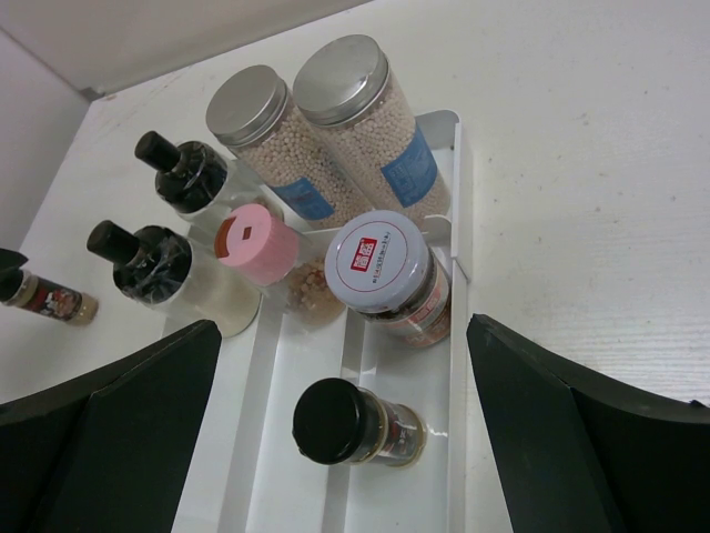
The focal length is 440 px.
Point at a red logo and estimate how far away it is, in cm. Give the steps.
Pixel: (366, 249)
Endpoints: (358, 270), (369, 239)
Apparent span = sqrt((369 - 358)^2 + (270 - 239)^2) = 33 px
Physical span ≈ 2.0 cm
Depth = focal length * physical span / apparent span = 440 * 2.0 / 33 = 26.7 cm
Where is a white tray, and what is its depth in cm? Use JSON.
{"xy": [250, 482], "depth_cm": 32.7}
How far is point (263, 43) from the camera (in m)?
0.60
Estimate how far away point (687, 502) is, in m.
0.06
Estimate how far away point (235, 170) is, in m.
0.37
